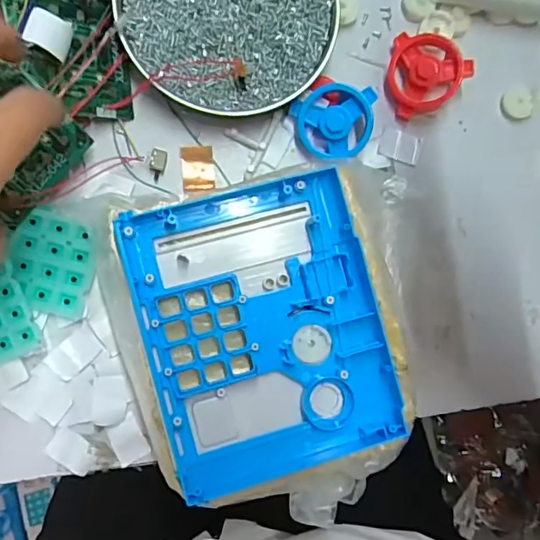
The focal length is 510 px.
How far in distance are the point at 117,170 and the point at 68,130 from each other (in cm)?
3.7

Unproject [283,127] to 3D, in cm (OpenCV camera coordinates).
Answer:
(0.9, -9.5, 34.0)

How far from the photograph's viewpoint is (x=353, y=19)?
350 millimetres

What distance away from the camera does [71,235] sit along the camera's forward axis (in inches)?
12.12

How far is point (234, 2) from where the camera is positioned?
33.1 centimetres

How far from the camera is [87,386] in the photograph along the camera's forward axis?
0.315 m

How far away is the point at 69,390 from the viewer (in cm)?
31.3

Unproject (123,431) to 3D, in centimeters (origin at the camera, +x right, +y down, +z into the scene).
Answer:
(-9.2, 10.1, 32.0)

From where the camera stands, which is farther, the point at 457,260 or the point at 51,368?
the point at 457,260

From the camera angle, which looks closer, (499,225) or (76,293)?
(76,293)

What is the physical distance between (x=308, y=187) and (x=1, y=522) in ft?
2.981

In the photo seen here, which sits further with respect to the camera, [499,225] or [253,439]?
[499,225]

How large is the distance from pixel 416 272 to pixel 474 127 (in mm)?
109

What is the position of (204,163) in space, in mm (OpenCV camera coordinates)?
(-43, -70, 334)

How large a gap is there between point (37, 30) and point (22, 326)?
0.549 feet

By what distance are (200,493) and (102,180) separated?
196mm

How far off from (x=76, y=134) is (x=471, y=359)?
0.294m

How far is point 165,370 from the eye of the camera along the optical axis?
28.8 cm

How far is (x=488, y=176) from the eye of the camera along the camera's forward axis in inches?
13.81

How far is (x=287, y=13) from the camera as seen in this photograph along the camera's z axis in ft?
1.078

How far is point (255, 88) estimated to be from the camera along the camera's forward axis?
13.01 inches
